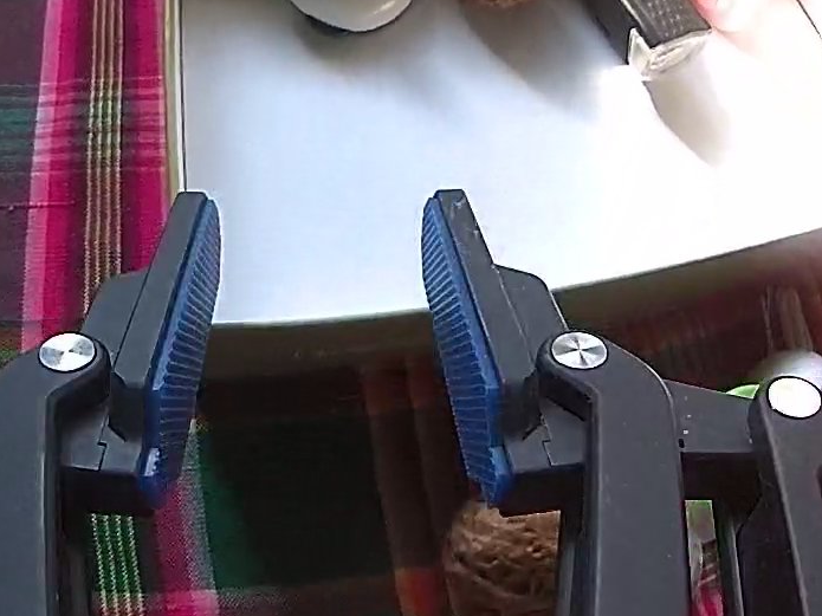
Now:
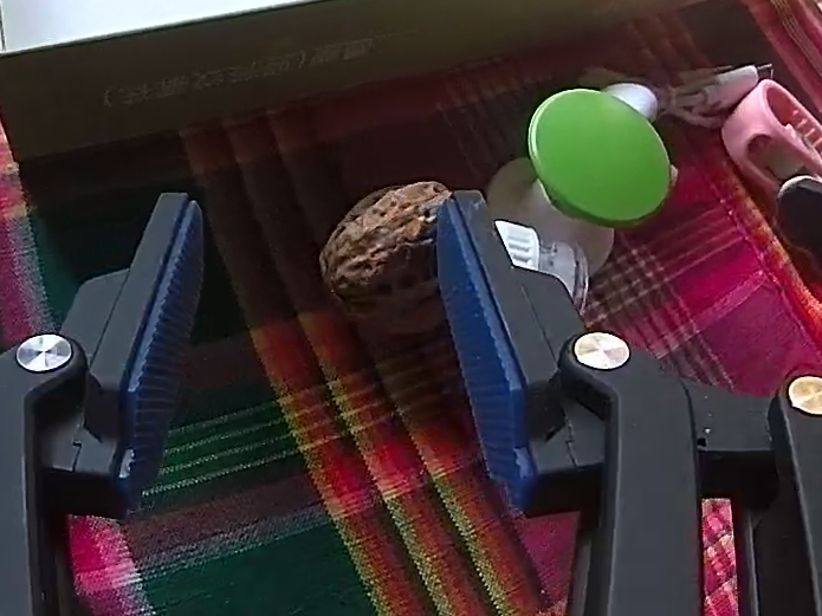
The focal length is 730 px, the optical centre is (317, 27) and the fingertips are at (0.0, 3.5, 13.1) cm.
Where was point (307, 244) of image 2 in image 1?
[463, 494]
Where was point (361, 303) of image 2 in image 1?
[499, 586]
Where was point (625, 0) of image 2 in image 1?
[806, 249]
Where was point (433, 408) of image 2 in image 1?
out of view
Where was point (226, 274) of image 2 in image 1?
[382, 514]
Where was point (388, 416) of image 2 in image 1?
out of view
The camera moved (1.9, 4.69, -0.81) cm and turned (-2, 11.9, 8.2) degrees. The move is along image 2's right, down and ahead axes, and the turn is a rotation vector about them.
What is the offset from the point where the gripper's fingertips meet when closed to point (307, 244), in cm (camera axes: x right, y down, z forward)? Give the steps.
In image 1: (463, 494)
Lens distortion: too large to triangulate
Depth by eye ≈ 14.8 cm
Right of the camera = (x − centre x) × depth / focal length = (307 − 317) × 14.8 / 730 = -0.2 cm
Down from the camera = (y − centre y) × depth / focal length = (244 − 27) × 14.8 / 730 = 4.4 cm
Offset = (right, down, depth) − fingertips = (-0.2, 4.4, 14.8) − (0.0, 3.5, 13.1) = (-0.2, 0.9, 1.7) cm
Is that point where the fingertips would close? maybe
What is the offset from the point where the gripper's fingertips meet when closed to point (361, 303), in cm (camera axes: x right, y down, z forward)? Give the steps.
In image 1: (499, 586)
Lens distortion: too large to triangulate
Depth by eye ≈ 12.4 cm
Right of the camera ≈ 0.8 cm
Down from the camera ≈ 4.9 cm
Offset = (right, down, depth) − fingertips = (0.8, 4.9, 12.4) − (0.0, 3.5, 13.1) = (0.8, 1.4, -0.7) cm
Is that point where the fingertips would close? maybe
